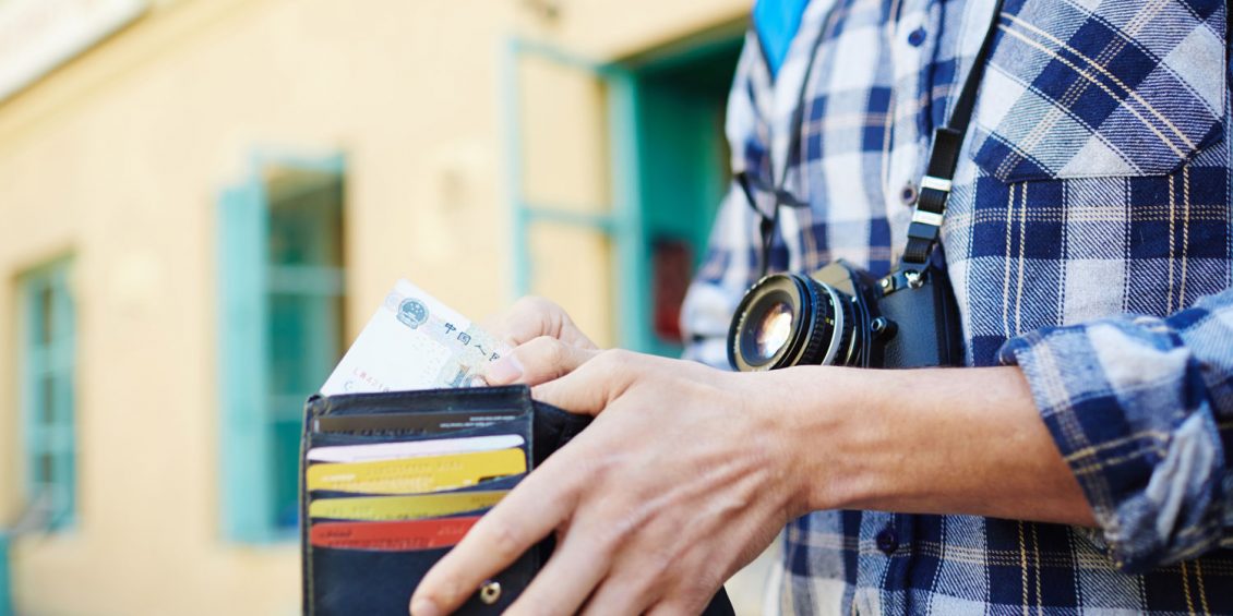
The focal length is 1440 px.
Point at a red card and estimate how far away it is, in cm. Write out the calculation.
Pixel: (392, 533)
Opposite edges: (309, 538), (474, 524)
Apparent span = √((474 - 309)² + (538 - 524)²) = 166 px
Physical span ≈ 6.3 cm
Distance = focal length · physical span / apparent span = 1440 · 6.3 / 166 = 54.7 cm
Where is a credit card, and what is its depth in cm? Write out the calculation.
Pixel: (416, 472)
Opposite edges: (304, 482), (524, 464)
Apparent span = √((524 - 304)² + (482 - 464)²) = 221 px
Physical span ≈ 8.5 cm
Distance = focal length · physical span / apparent span = 1440 · 8.5 / 221 = 55.4 cm
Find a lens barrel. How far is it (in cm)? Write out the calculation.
Pixel: (792, 324)
Opposite edges: (728, 333), (853, 318)
Apparent span = √((853 - 728)² + (333 - 318)²) = 126 px
Physical span ≈ 5.9 cm
Distance = focal length · physical span / apparent span = 1440 · 5.9 / 126 = 67.4 cm
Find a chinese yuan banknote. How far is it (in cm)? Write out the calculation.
Pixel: (415, 349)
Opposite edges: (338, 363), (503, 343)
Apparent span = √((503 - 338)² + (363 - 343)²) = 166 px
Physical span ≈ 7.3 cm
Distance = focal length · physical span / apparent span = 1440 · 7.3 / 166 = 63.3 cm
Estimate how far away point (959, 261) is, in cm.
65.3
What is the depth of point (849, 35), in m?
0.760
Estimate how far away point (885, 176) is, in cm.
71.7
